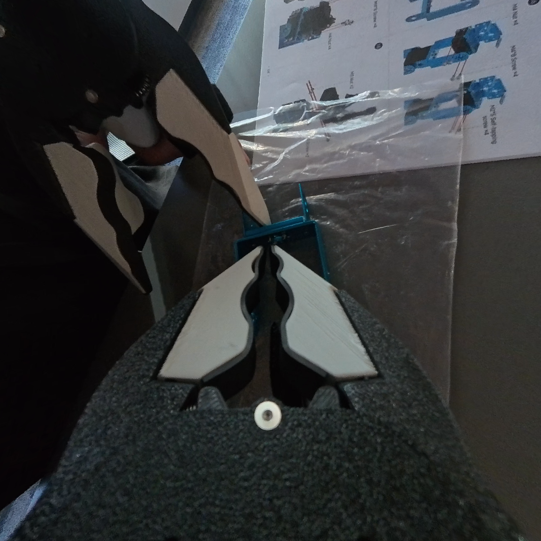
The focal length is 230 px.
The camera is separated from the printed instruction sheet seen at 380,73 by 16.4 cm.
Seen from the camera, the point at 471,387 lies at a depth of 12.0 cm.
Measured point to point, the printed instruction sheet seen at 380,73 and the point at 359,61 are 2.1 cm apart.
A straight line from the bag seen at 395,234 to the point at 243,119 would be 15.9 cm long.
